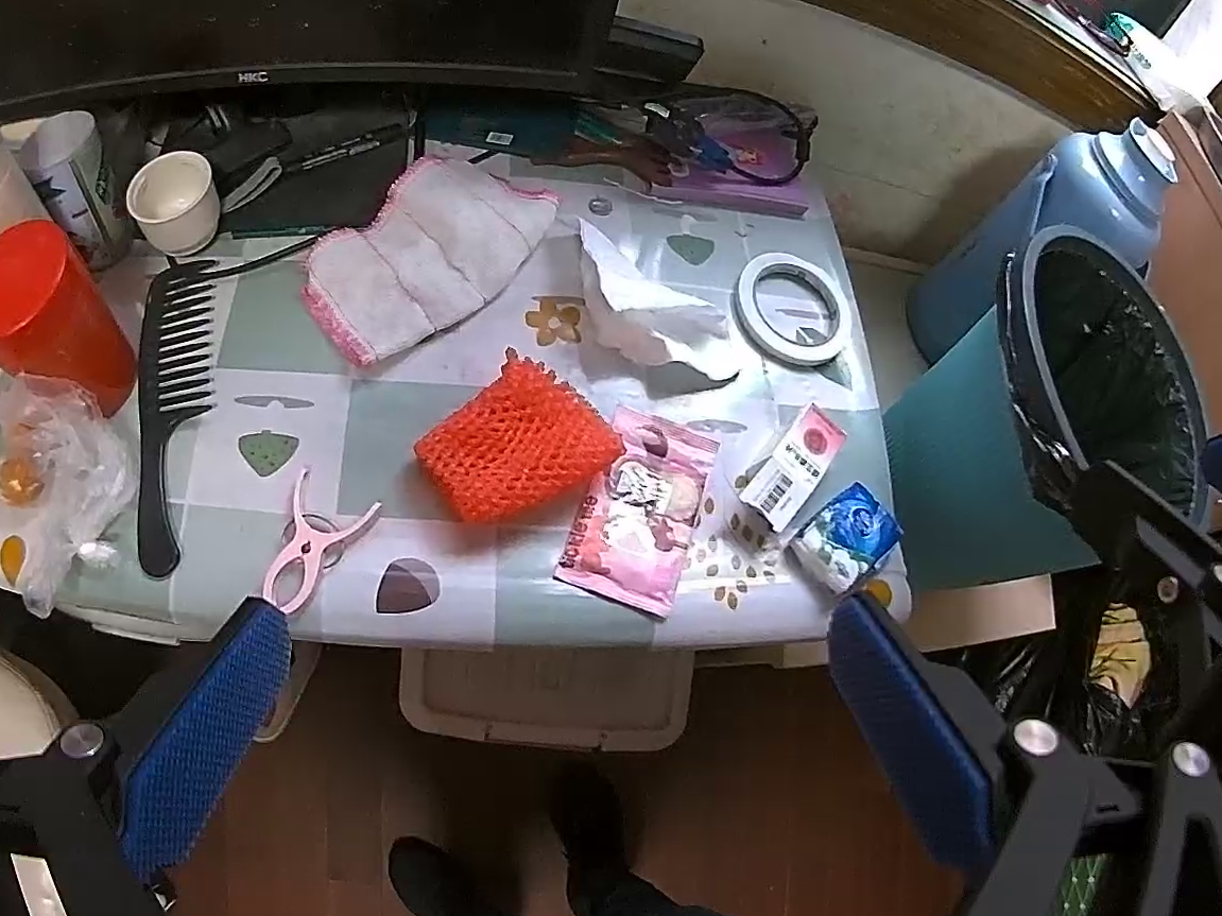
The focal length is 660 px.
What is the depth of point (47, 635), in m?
0.76
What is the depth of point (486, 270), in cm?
46.3
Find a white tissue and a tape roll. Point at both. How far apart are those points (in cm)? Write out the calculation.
White tissue: pixel (648, 320), depth ~ 44.6 cm
Tape roll: pixel (802, 353), depth ~ 48.4 cm
Gap in the image plane ~ 12.9 cm
Depth gap = 48.4 - 44.6 = 3.8 cm
Straight-line distance = sqrt(gap in the image plane**2 + depth gap**2) = sqrt(12.9**2 + 3.8**2) = 13.4 cm
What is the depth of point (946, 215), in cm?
71.2
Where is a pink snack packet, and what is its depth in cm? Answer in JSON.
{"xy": [636, 521], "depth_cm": 41.4}
